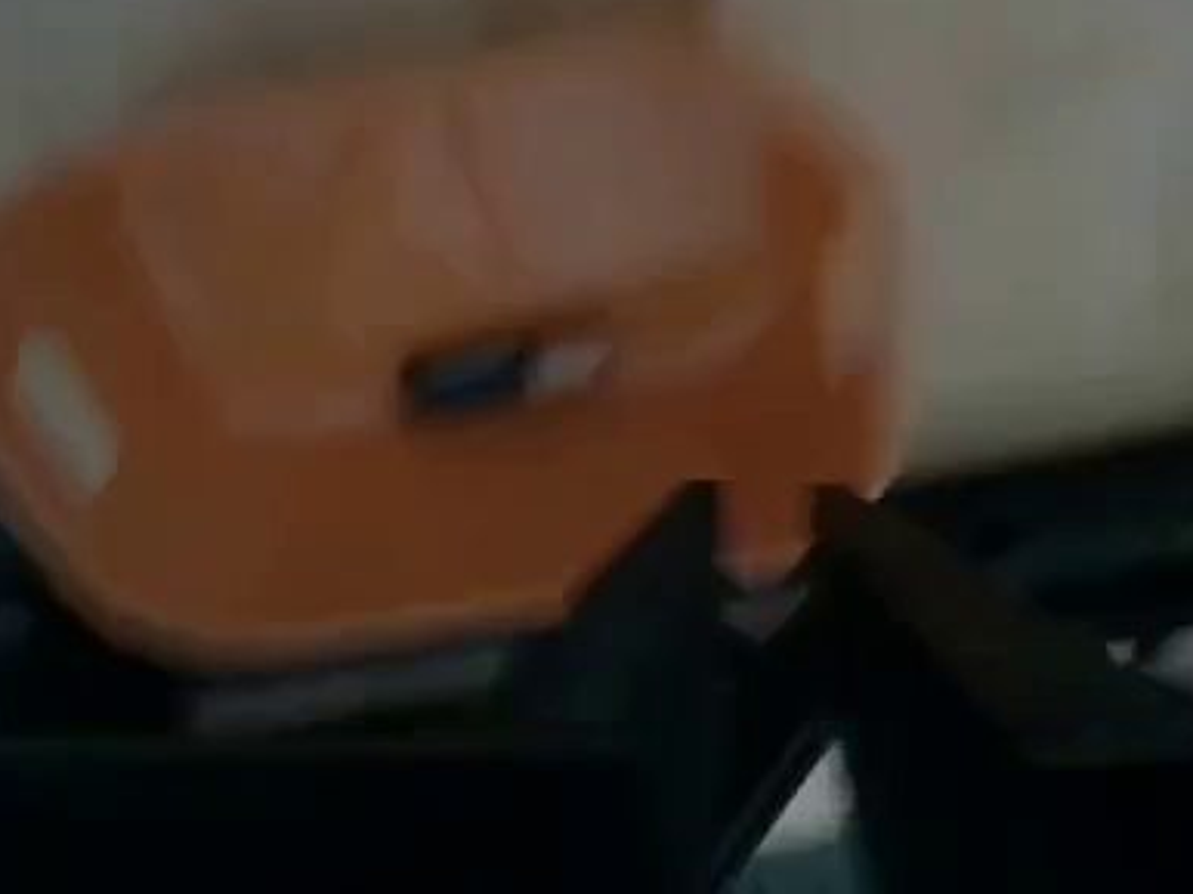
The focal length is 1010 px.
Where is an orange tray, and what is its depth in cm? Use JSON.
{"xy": [384, 369], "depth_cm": 23.2}
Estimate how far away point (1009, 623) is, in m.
0.070
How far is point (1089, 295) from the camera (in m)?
0.244
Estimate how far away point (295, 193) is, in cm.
20.7
